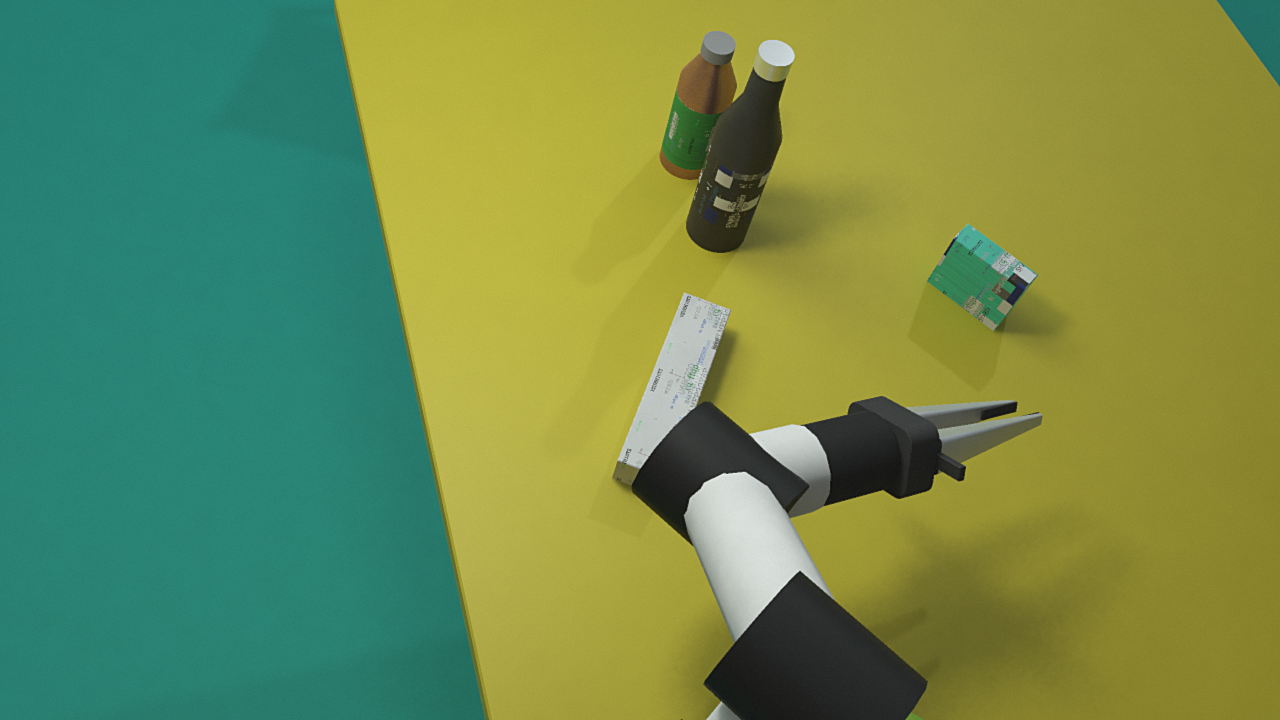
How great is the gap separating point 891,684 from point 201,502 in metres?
1.482

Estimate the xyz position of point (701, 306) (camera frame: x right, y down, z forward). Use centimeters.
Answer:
(5.5, -4.8, 105.0)

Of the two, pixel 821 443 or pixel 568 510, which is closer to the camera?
pixel 821 443

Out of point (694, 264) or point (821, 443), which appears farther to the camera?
point (694, 264)

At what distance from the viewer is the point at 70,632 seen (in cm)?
170.0

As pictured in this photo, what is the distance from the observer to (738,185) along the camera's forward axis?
1045 mm

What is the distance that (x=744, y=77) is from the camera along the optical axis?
1262mm

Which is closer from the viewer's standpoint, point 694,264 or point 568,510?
point 568,510

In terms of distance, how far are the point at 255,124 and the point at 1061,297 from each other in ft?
5.362

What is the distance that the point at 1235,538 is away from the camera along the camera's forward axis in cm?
105.1

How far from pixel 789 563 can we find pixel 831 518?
1.080ft

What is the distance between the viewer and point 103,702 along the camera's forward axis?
5.437ft

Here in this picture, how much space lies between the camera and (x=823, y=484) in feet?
2.619

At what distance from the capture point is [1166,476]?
1075mm

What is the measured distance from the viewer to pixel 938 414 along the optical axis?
0.900 m

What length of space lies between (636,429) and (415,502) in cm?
100.4

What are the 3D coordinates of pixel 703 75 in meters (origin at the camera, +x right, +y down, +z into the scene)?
(0.058, -0.260, 1.068)

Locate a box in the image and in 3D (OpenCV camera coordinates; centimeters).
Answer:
(981, 277), at (32.1, -7.8, 110.0)
